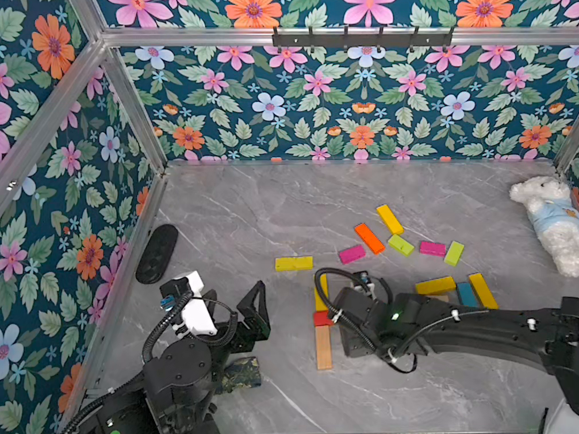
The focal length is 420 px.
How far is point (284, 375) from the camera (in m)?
0.857
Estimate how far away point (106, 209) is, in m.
1.019
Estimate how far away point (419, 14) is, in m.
0.927
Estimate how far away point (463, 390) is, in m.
0.835
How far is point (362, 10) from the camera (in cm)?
92.3
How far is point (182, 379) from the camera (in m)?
0.465
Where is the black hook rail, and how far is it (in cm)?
(382, 39), 93.5 cm
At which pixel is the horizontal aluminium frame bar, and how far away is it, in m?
(108, 36), 0.947 m
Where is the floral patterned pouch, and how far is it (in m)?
(249, 372), 0.834 m
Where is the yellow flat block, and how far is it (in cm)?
(305, 262), 101.4 cm
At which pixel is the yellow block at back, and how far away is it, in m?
(388, 217), 1.094 m
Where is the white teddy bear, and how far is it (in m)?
(553, 211), 0.992 m
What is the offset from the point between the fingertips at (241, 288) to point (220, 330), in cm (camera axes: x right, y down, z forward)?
-0.5, 3.7, -10.1
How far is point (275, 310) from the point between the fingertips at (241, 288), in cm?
27.2
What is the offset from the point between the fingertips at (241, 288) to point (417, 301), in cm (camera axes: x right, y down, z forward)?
27.1, 0.4, -7.4
